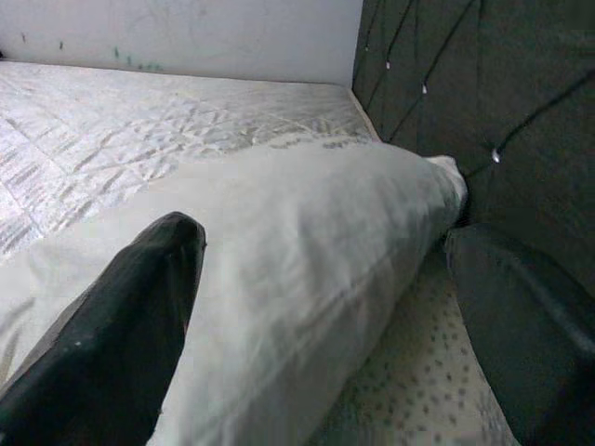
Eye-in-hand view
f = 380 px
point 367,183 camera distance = 43 centimetres
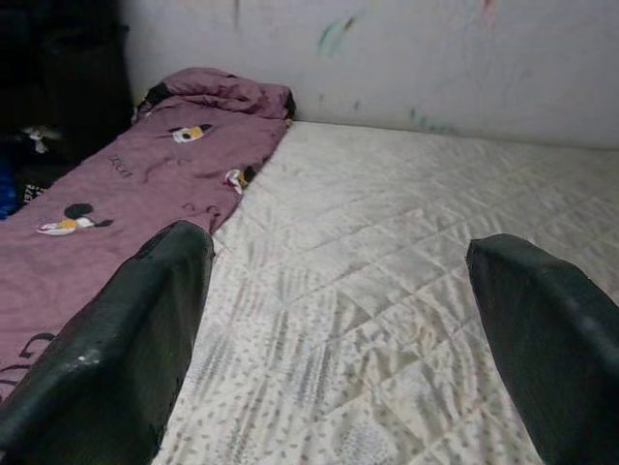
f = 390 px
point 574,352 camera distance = 6 centimetres
